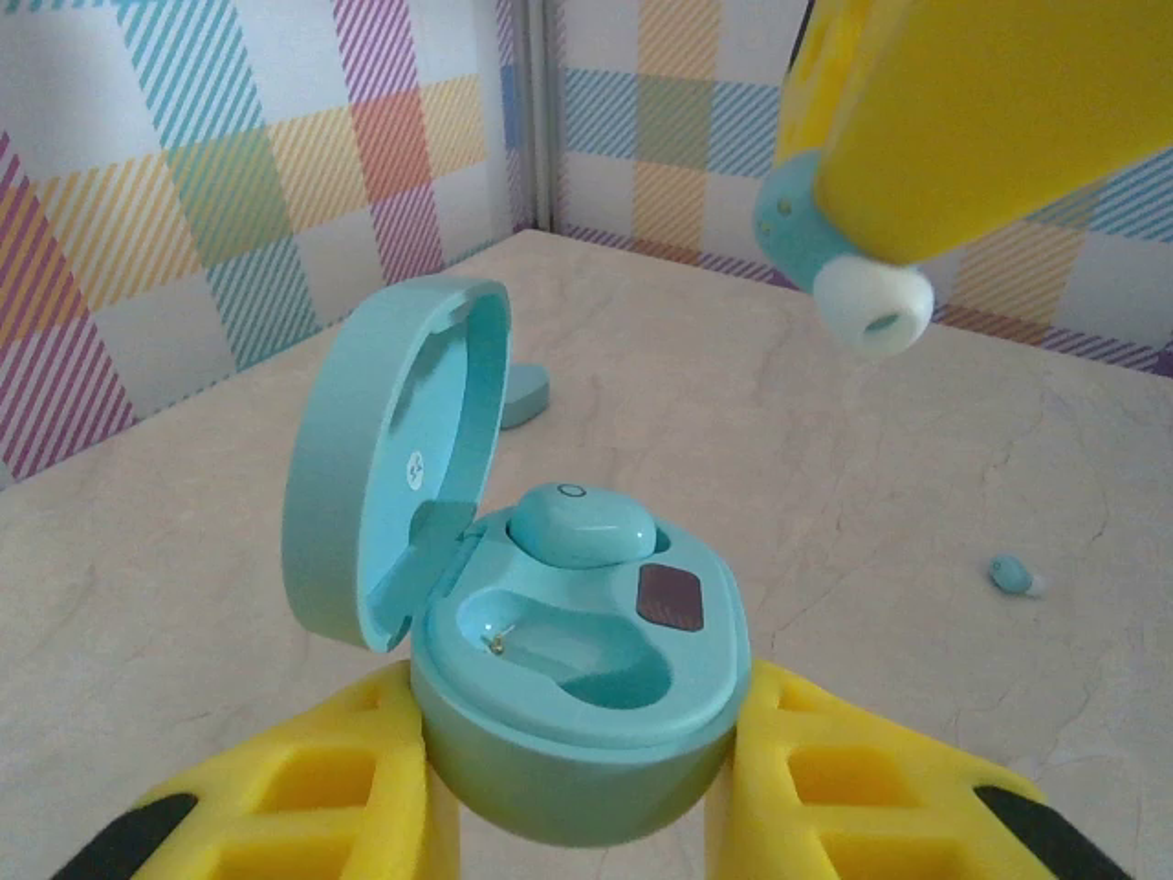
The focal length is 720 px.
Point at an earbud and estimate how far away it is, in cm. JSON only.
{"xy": [572, 527], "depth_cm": 9.8}
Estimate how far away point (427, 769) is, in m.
0.07
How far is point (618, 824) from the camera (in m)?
0.07
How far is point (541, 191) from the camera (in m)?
0.86
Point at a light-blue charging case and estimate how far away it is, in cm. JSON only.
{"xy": [580, 719], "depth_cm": 6.7}
